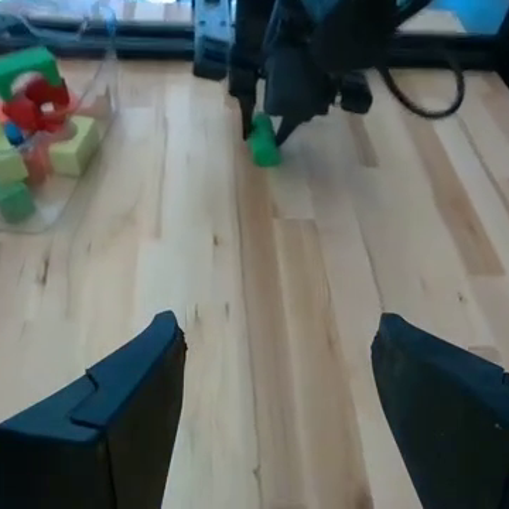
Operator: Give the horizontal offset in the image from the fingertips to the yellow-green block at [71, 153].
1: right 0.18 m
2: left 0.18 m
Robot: 2
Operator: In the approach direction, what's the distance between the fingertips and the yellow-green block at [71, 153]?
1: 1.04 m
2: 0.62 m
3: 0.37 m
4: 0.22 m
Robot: 3
